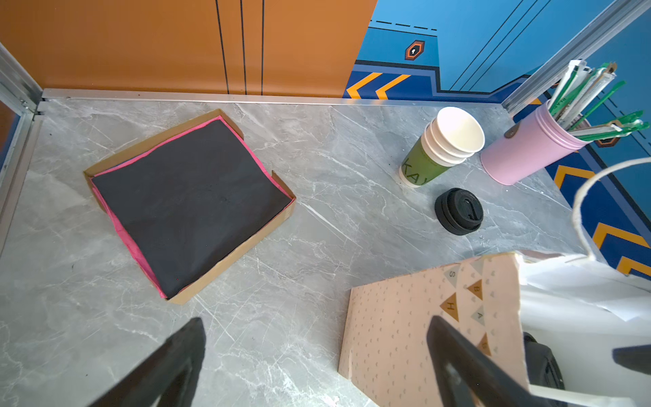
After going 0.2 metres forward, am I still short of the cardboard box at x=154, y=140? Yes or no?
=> Yes
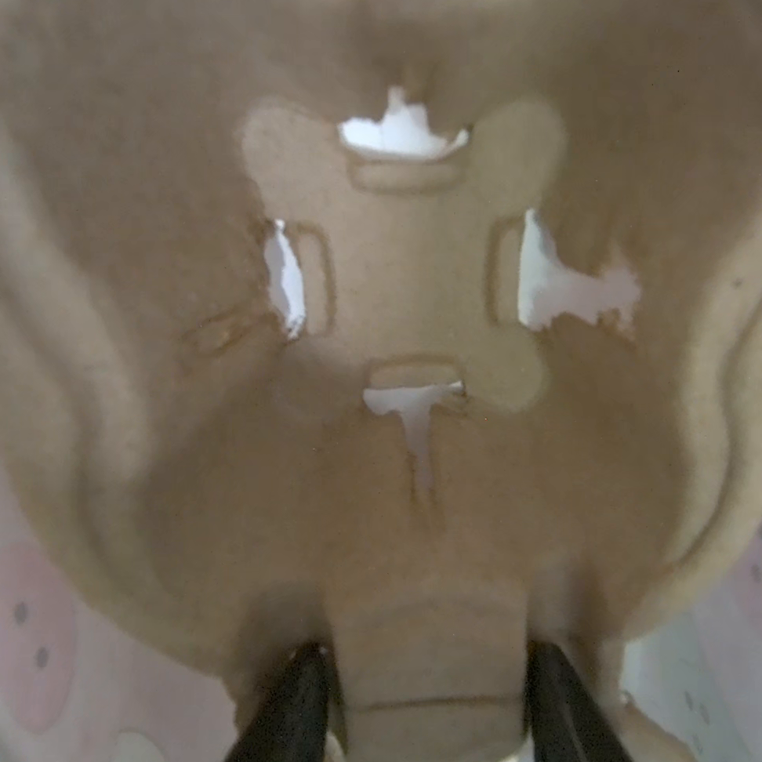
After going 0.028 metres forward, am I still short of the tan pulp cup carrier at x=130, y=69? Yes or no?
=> No
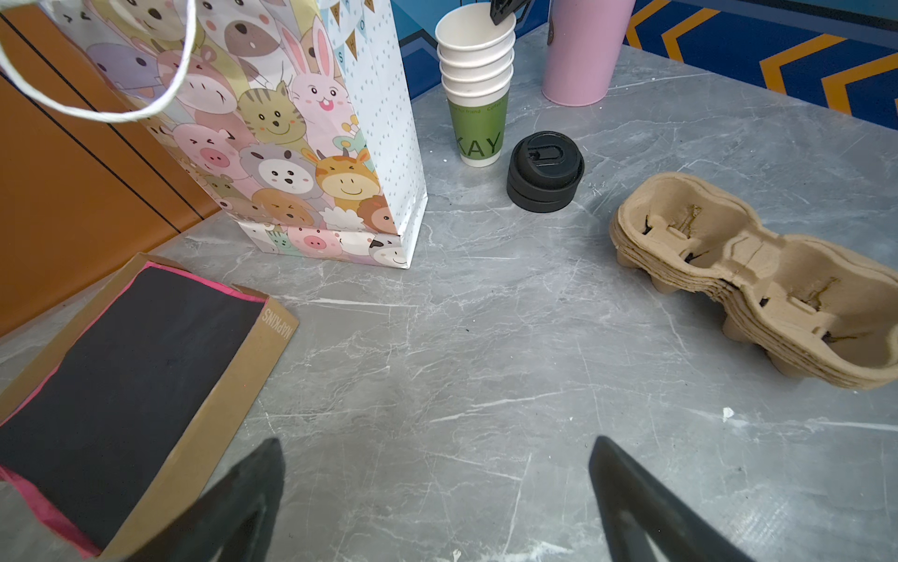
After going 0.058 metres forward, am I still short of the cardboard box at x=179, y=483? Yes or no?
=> Yes
